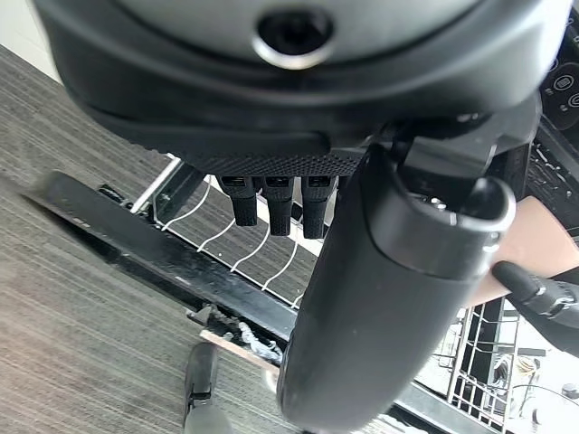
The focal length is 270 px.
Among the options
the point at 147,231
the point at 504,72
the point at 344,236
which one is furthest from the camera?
the point at 147,231

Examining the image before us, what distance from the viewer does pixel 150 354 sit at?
62.7 centimetres

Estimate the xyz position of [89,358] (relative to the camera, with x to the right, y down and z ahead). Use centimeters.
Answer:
(-45.6, 28.0, 58.5)

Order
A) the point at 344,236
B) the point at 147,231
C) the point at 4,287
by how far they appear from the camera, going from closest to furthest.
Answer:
the point at 344,236
the point at 147,231
the point at 4,287

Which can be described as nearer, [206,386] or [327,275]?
[327,275]

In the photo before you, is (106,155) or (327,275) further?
(106,155)

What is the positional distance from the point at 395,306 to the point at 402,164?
0.112 feet

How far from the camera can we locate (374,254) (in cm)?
6.3

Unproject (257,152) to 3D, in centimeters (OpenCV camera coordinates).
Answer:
(-1.0, -1.7, 6.3)

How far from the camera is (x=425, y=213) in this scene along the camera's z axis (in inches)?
2.19

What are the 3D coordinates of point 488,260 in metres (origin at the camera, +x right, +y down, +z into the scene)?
(0.041, 0.007, 0.061)

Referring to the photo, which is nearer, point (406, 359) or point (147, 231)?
point (406, 359)

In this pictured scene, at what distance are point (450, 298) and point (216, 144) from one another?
64mm

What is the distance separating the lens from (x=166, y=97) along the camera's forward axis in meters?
0.05

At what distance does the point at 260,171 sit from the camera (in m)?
0.09

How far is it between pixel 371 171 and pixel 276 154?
2.2 centimetres

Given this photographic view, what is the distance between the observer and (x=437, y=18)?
4.0cm

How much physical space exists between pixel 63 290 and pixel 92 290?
0.05 meters

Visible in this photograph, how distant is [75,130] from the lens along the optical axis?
662 millimetres

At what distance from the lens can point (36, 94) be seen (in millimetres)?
649

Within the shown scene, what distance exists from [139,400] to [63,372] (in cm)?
16.4

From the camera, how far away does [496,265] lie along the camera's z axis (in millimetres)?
270
